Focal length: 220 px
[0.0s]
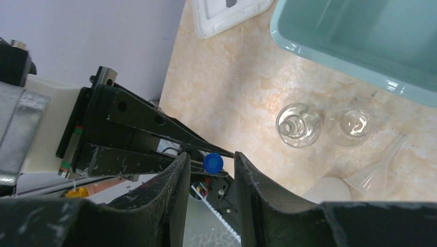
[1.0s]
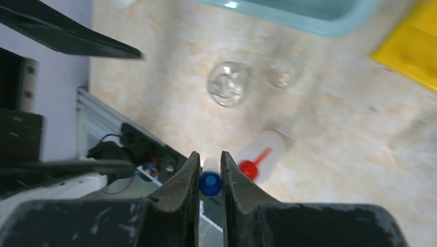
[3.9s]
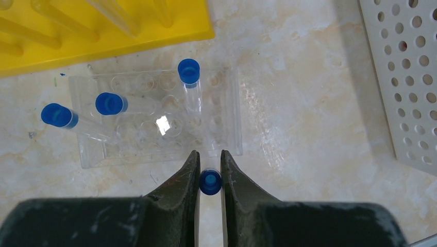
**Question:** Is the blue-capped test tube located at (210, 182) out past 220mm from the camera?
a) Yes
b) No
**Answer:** b) No

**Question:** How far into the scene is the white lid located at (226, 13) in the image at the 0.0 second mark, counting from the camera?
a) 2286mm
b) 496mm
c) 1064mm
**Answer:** b) 496mm

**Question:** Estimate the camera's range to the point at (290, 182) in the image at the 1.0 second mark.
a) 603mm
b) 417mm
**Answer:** b) 417mm

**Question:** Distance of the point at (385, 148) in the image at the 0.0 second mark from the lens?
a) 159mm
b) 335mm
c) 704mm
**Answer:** b) 335mm

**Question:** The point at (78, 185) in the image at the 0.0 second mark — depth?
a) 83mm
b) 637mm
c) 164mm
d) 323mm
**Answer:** b) 637mm

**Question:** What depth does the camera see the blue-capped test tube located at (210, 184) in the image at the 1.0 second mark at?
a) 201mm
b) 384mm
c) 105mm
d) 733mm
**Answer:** c) 105mm

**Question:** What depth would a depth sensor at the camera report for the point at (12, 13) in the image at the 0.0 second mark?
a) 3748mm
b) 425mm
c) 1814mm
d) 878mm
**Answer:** b) 425mm

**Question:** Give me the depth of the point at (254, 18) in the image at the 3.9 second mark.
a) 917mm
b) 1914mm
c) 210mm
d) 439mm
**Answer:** c) 210mm

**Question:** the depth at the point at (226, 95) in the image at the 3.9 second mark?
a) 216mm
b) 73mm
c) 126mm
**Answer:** a) 216mm

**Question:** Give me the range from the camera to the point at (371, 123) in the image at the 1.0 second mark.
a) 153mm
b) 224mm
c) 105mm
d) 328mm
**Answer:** d) 328mm

